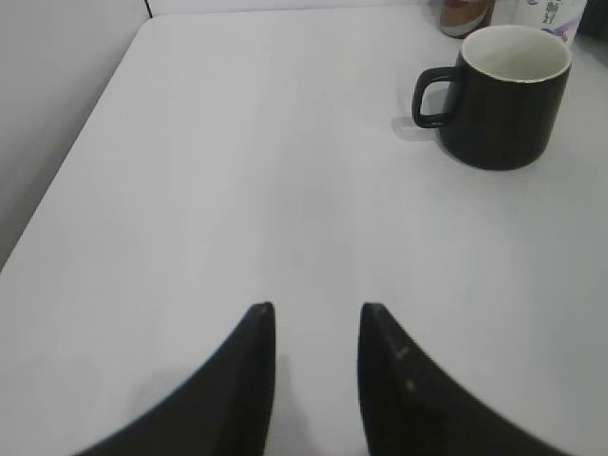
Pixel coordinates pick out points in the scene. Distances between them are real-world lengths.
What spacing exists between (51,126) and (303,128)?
246 millimetres

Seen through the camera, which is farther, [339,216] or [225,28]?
[225,28]

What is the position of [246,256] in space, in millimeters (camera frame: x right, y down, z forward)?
(-43, 33, 350)

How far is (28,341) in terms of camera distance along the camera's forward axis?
0.314 metres

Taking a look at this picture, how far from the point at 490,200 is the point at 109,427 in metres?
0.308

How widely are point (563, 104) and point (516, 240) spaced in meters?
0.187

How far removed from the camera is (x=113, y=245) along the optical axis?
14.39 inches

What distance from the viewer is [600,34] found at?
19.28 inches

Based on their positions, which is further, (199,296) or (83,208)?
(83,208)

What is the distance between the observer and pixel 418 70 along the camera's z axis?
501mm

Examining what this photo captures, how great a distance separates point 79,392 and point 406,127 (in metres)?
0.335

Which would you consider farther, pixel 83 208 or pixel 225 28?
pixel 225 28

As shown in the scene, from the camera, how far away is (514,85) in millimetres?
337

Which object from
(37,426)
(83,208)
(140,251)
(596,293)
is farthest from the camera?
(83,208)

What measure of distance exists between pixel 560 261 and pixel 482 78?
0.141 metres

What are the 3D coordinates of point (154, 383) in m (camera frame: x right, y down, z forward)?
(-0.092, 0.105, 0.290)

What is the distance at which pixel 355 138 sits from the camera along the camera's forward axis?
0.433 meters

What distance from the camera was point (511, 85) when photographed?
0.337 meters

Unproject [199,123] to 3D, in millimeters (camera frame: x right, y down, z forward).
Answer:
(-104, -88, 463)

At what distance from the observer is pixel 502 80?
1.099 feet

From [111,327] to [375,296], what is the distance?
0.180 metres

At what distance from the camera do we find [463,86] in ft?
1.161

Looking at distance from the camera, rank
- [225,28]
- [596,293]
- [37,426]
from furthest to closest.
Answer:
[225,28] > [596,293] > [37,426]
